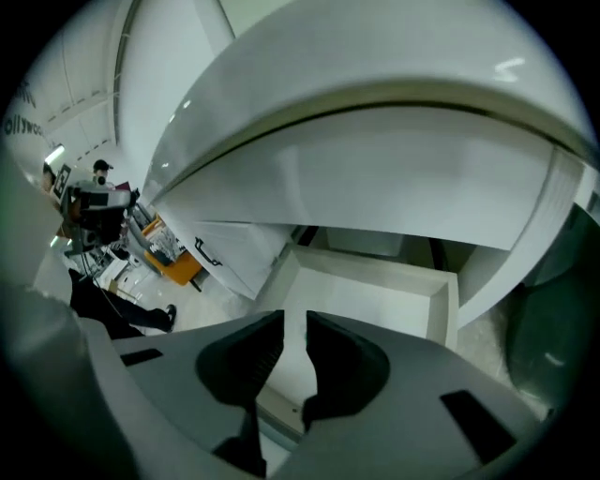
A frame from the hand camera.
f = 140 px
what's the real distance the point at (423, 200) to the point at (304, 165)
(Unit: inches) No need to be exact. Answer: About 3 in, straight-line.
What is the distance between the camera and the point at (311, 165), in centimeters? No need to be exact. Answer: Roughly 9 cm.
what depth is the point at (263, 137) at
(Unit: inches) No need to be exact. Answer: Roughly 3 in from the viewpoint.
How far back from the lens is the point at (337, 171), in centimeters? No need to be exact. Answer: It's about 9 cm away.
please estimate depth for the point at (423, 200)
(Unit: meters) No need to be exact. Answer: Roughly 0.07 m.
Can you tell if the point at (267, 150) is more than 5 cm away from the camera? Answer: yes
